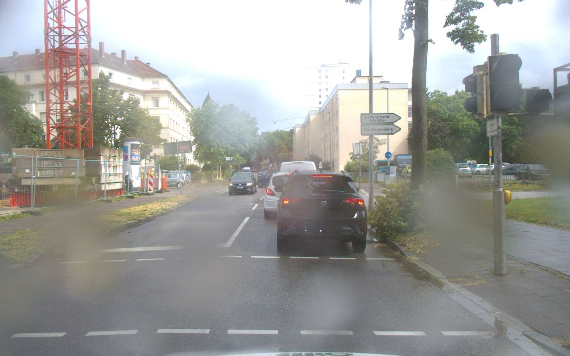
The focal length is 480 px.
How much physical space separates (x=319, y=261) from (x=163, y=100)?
240 ft

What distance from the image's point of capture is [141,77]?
77.3 meters

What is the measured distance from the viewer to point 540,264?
7.11 meters

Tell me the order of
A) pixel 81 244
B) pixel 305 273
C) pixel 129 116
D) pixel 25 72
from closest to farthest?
pixel 305 273
pixel 81 244
pixel 129 116
pixel 25 72

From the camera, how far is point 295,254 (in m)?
8.93

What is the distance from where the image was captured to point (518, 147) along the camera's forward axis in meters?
78.0

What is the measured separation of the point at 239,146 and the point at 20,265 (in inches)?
2304

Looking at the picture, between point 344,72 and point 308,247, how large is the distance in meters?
9.16

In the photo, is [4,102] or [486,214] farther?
[4,102]

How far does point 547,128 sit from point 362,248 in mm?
82846

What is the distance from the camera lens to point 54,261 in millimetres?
9095

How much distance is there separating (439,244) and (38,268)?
7.57 metres

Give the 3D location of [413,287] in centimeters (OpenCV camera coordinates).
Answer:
(273, 236, 1053)

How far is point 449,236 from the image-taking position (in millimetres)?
9809

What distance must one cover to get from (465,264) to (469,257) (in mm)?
431

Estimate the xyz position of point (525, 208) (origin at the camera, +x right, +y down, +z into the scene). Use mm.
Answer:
(7309, 986, 14849)

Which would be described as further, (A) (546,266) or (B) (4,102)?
(B) (4,102)

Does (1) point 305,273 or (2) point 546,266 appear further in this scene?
(1) point 305,273

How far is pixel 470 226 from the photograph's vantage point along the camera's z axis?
1167 cm

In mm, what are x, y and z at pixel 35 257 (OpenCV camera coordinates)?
(-4854, 1492, 9141)

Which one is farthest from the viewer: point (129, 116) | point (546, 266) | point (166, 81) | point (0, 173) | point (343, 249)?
point (166, 81)

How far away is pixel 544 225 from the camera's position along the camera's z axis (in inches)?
448

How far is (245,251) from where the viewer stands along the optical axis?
29.7ft
